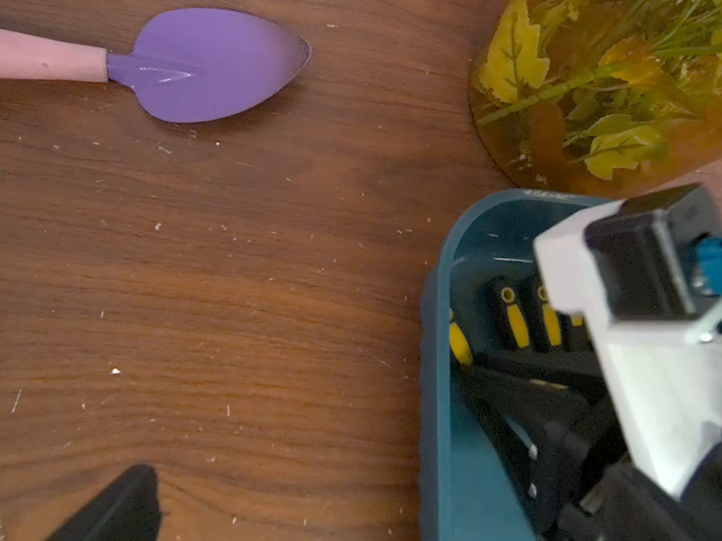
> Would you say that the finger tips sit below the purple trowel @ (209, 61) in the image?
Yes
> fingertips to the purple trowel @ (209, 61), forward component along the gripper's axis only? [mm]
About 227 mm
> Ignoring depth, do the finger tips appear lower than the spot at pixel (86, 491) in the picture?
No
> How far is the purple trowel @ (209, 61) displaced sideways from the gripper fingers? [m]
Left by 0.101 m
